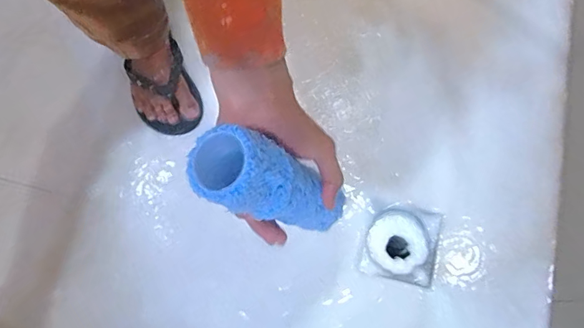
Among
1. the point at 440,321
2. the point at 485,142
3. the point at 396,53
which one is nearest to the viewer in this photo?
the point at 440,321

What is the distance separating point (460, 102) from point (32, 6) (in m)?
0.754

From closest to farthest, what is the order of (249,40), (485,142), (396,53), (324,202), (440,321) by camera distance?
(249,40) < (324,202) < (440,321) < (485,142) < (396,53)

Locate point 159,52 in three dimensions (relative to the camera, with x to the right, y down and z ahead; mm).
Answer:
(-219, -185, 738)

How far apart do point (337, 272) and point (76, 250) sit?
0.414 m

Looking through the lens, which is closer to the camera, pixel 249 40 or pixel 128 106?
pixel 249 40

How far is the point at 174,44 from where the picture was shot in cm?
76.4

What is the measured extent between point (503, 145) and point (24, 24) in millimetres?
835

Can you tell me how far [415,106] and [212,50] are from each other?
512mm

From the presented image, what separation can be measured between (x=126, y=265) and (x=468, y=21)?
0.724 meters

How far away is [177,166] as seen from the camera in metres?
0.754

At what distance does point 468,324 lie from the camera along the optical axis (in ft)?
2.105

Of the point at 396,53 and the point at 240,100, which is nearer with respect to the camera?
the point at 240,100

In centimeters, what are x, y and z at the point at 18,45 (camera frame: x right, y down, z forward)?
(-47.6, -20.6, 77.5)

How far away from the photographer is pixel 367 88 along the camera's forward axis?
0.778 metres

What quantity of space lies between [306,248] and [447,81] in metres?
0.374

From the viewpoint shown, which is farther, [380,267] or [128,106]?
[128,106]

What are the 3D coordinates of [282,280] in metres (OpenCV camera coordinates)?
(-0.014, 0.174, 0.666)

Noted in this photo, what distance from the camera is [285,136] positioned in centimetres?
35.6

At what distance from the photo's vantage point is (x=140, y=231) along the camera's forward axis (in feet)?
2.381

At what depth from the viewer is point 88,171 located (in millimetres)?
753

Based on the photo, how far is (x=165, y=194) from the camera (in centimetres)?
74.2

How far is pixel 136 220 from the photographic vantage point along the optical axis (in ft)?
2.400
